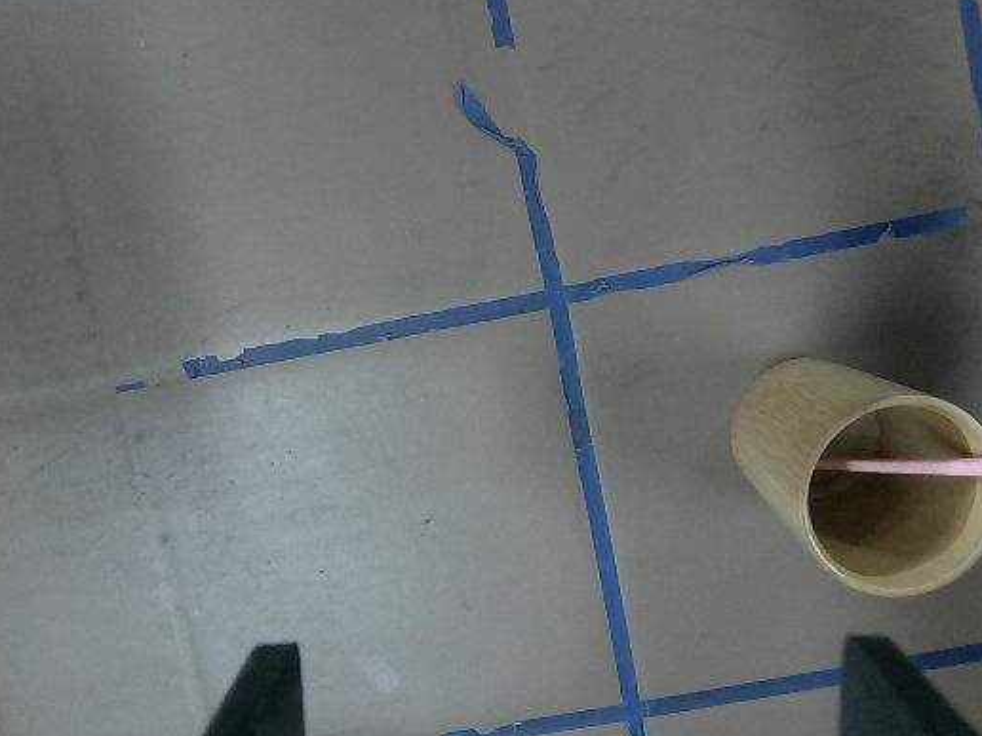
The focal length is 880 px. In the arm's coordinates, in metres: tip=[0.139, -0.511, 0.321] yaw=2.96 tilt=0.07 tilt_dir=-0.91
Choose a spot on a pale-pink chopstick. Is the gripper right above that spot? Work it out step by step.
Pale-pink chopstick: at (973, 466)
Going straight down, the gripper lands at: (556, 419)
Error right in the image ≈ 0.165 m
Error up in the image ≈ -0.004 m
Image right, in the arm's axes = (cos(yaw), sin(yaw)) = (cos(2.96), sin(2.96)) = (-0.984, 0.181)
Image up, in the arm's axes = (-sin(yaw), cos(yaw)) = (-0.181, -0.984)
Move = error right · image right + error up · image up = 0.165 · (-0.984, 0.181) + (-0.004) · (-0.181, -0.984) = (-0.162, 0.034) m
Target = tip + move = (0.139, -0.511) + (-0.162, 0.034) = (-0.023, -0.477) m
Length of the move = √((-0.162)² + 0.034²) = 0.166 m
Lined up (within 0.02 m)? 0.166 ≥ 0.02, so no
